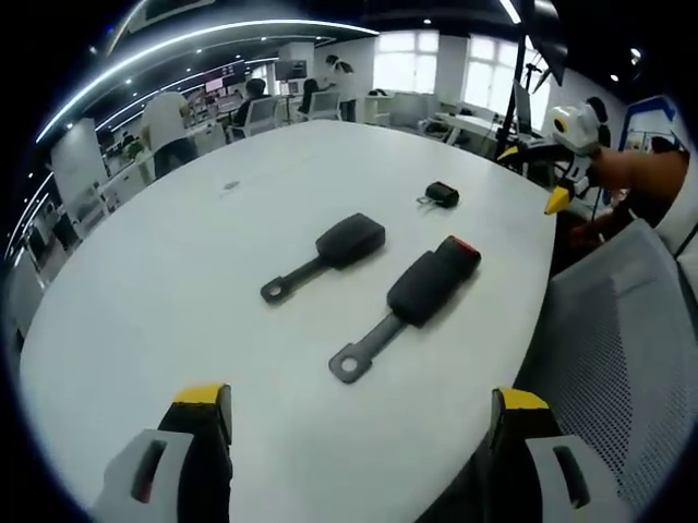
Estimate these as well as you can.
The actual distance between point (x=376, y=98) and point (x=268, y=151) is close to 2.741 metres.
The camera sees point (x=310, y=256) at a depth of 0.269 metres.
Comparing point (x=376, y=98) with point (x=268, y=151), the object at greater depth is point (x=376, y=98).
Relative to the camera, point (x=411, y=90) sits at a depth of 2.936 metres.
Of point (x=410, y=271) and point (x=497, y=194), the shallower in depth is point (x=410, y=271).
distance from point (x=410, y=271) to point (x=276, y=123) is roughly 2.003 metres
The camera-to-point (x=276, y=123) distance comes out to 1.570 metres.
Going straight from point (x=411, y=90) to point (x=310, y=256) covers 4.226 metres.
